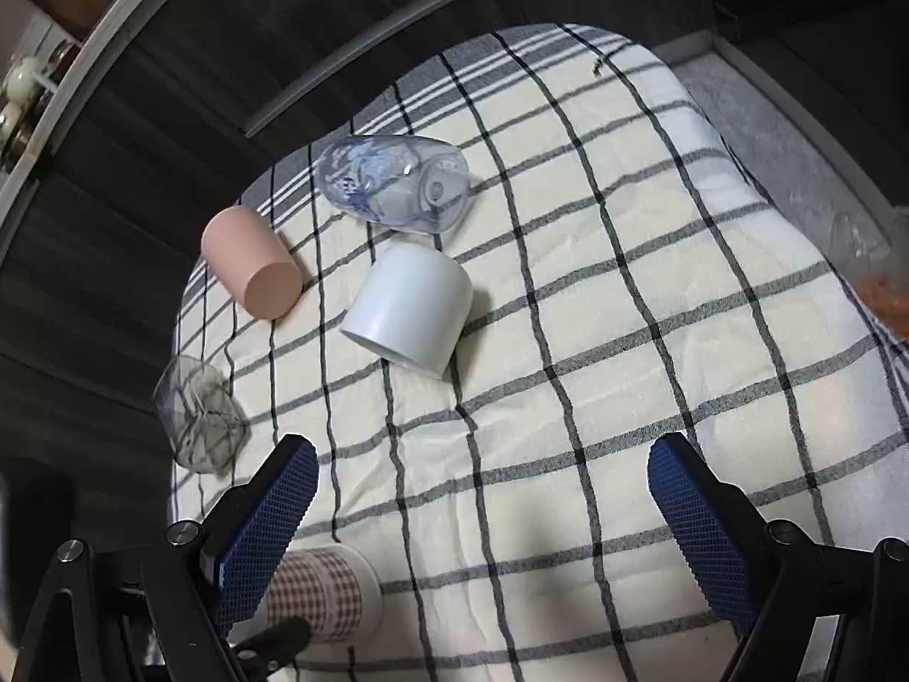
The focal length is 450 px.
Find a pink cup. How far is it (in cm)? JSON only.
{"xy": [242, 251], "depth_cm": 34.5}
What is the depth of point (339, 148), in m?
0.322
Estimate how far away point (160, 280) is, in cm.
87.7
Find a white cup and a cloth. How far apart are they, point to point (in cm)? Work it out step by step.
White cup: at (408, 313), depth ≈ 24.0 cm
Cloth: at (648, 297), depth ≈ 24.3 cm
Difference across the image ≈ 13.4 cm
Depth difference = 24.3 − 24.0 = 0.3 cm
Distance = √(difference across the image² + depth difference²) = √(13.4² + 0.3²) = 13.4 cm
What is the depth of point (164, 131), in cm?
69.0
